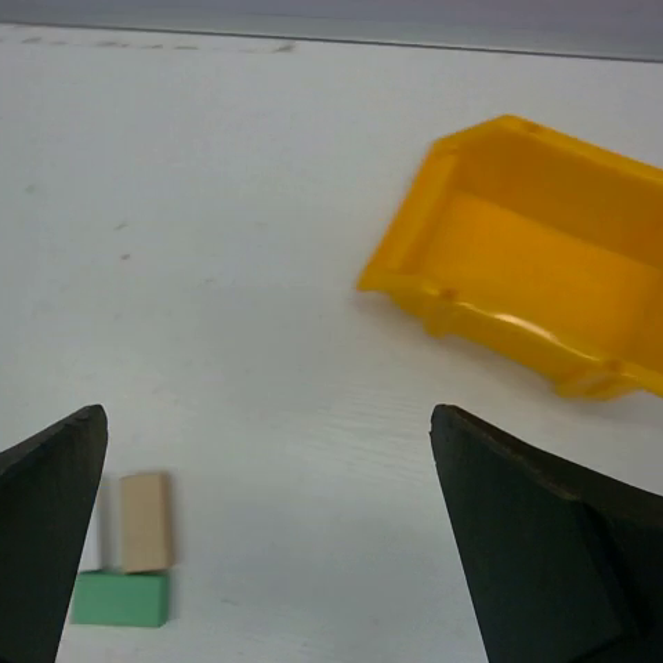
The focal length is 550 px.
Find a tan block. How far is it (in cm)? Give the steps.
Pixel: (144, 520)
Edge pixels: (144, 473), (148, 571)
Apparent span = √((148 - 144)² + (571 - 473)²) = 98 px
Actual span ≈ 6.3 cm
Distance = focal length · actual span / apparent span = 550 · 6.3 / 98 = 35.4 cm
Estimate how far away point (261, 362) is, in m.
0.380
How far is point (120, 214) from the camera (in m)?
0.432
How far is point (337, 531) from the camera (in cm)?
34.2
